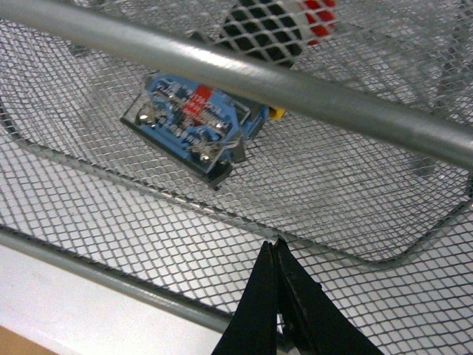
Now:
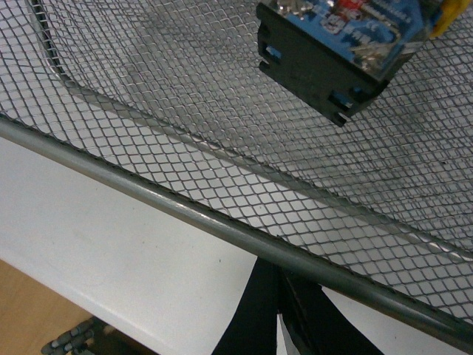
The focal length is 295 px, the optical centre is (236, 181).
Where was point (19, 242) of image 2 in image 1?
out of view
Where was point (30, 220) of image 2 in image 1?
out of view
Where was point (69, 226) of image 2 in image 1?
[27, 268]
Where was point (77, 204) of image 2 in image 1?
hidden
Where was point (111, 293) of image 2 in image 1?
[68, 328]
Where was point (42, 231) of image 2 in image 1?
[1, 275]
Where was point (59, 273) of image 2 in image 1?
[17, 313]
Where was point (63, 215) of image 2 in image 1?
[22, 258]
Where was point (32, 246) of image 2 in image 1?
out of view
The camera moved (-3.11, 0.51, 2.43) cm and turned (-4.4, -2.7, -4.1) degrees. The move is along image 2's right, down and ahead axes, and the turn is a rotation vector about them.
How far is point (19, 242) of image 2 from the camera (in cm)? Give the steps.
Same point in image 1: out of view, so can't triangulate
Depth by eye ≈ 19.1 cm
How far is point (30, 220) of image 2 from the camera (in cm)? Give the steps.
Same point in image 1: out of view, so can't triangulate
Depth by eye ≈ 19.3 cm
